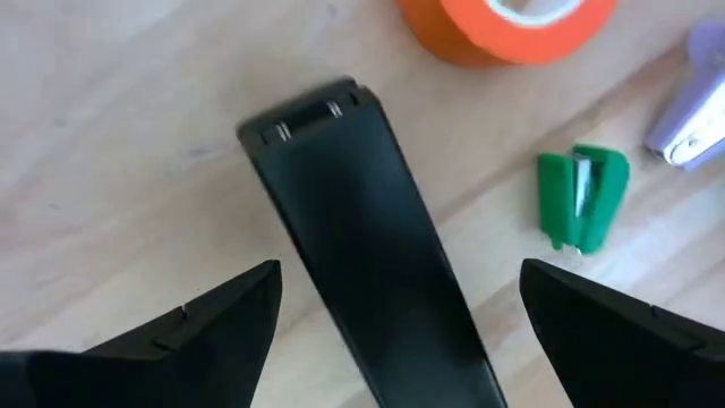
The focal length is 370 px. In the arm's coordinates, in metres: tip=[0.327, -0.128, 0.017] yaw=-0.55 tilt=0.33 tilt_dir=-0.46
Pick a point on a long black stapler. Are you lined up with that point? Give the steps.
Long black stapler: at (363, 249)
Spot straight below the gripper: (399, 271)
Error right in the picture ≈ -0.013 m
Error up in the picture ≈ 0.012 m
Picture right, in the arm's axes = (cos(yaw), sin(yaw)) = (cos(-0.55), sin(-0.55)) = (0.853, -0.523)
Picture up, in the arm's axes = (-sin(yaw), cos(yaw)) = (0.523, 0.853)
Move = error right × picture right + error up × picture up = -0.013 × (0.853, -0.523) + 0.012 × (0.523, 0.853) = (-0.005, 0.017) m
Goal = tip + move = (0.327, -0.128) + (-0.005, 0.017) = (0.322, -0.111) m
Length of the move = √((-0.005)² + 0.017²) = 0.018 m
Lined up (within 0.02 m)? 0.018 < 0.02, so yes
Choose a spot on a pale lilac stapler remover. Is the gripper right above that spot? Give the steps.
Pale lilac stapler remover: at (690, 96)
Spot straight below the gripper: (399, 271)
Error right in the picture ≈ 0.115 m
Error up in the picture ≈ 0.048 m
Picture right, in the arm's axes = (cos(yaw), sin(yaw)) = (cos(-0.55), sin(-0.55)) = (0.853, -0.523)
Picture up, in the arm's axes = (-sin(yaw), cos(yaw)) = (0.523, 0.853)
Move = error right × picture right + error up × picture up = 0.115 × (0.853, -0.523) + 0.048 × (0.523, 0.853) = (0.123, -0.019) m
Goal = tip + move = (0.327, -0.128) + (0.123, -0.019) = (0.450, -0.147) m
Length of the move = √(0.123² + (-0.019)²) = 0.124 m
Lined up (within 0.02 m)? 0.124 ≥ 0.02, so no
